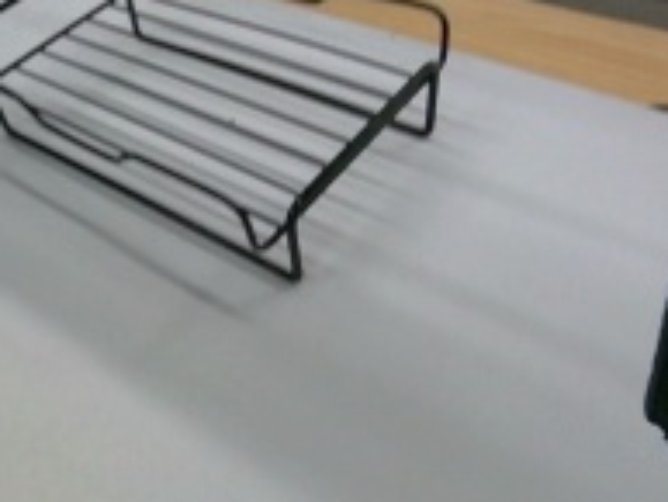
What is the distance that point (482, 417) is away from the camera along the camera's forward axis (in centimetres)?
26.9

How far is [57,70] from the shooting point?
1.393ft

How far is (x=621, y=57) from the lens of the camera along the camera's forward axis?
0.433 m

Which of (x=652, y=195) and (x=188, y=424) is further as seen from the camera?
(x=652, y=195)

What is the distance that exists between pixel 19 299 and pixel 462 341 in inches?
7.19

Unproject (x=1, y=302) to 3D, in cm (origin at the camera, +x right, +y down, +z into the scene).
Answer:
(-14.3, 2.3, 30.7)

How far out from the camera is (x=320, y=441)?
0.864 feet

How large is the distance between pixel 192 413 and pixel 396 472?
0.074 metres

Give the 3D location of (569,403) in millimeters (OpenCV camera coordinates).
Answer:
(78, 51, 272)

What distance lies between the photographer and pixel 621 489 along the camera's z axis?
0.252 metres

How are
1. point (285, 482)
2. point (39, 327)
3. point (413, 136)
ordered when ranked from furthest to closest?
point (413, 136), point (39, 327), point (285, 482)

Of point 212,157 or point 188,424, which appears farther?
point 212,157

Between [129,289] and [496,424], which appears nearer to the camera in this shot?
[496,424]

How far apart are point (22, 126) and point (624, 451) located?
12.61 inches

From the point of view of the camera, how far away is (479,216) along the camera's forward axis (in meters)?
0.332

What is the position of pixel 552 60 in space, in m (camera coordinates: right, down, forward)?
(0.118, -0.106, 0.434)

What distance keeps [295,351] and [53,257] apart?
0.122m

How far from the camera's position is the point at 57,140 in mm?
381

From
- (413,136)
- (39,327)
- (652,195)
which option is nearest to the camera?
(39,327)

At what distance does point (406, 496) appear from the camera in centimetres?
25.0

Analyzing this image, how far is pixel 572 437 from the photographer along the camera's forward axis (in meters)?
0.264

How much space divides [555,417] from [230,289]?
0.129 metres

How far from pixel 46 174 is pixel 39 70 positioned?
10.1 centimetres
